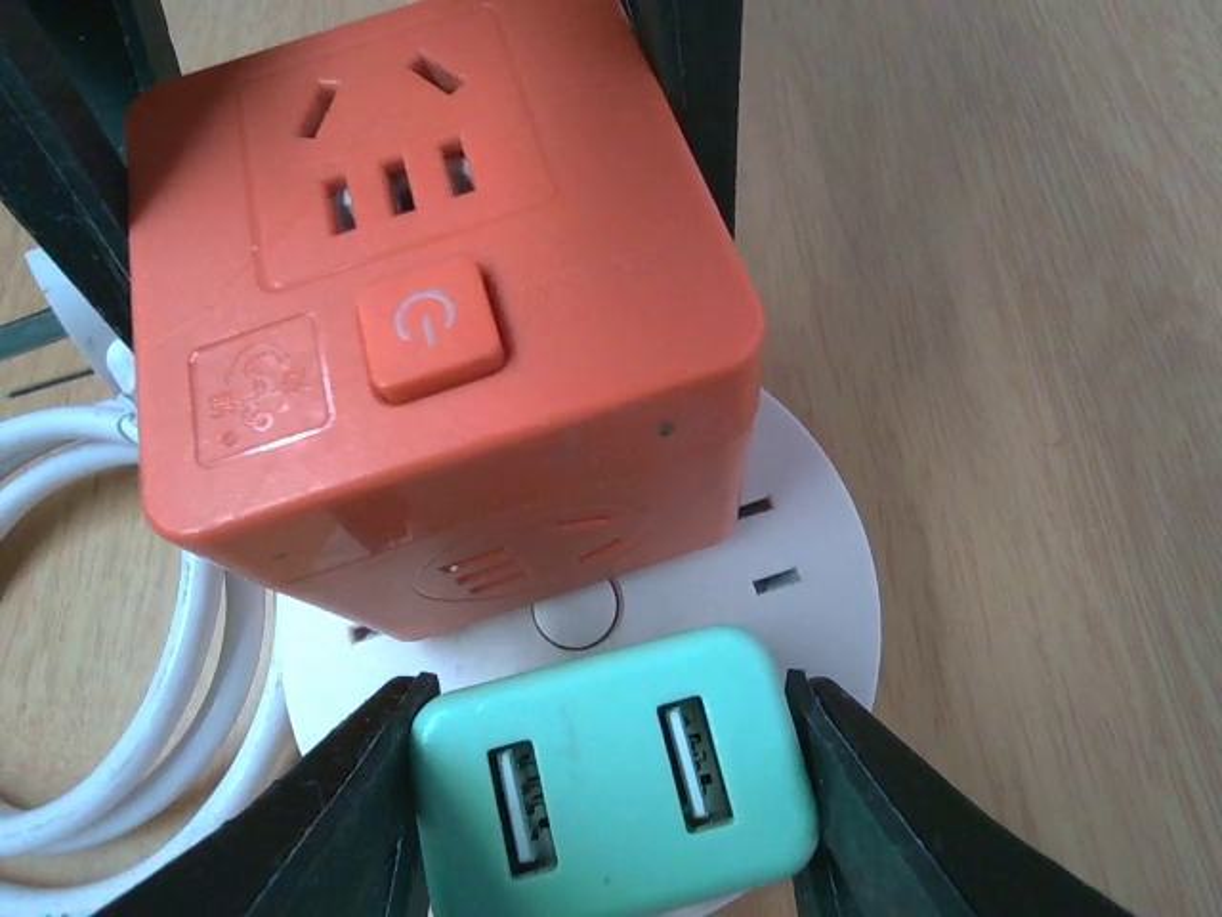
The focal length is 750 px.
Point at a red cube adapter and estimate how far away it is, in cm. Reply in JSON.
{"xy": [447, 306], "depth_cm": 6.8}
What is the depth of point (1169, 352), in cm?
16.8
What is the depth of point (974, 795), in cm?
13.8
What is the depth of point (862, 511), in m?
0.161
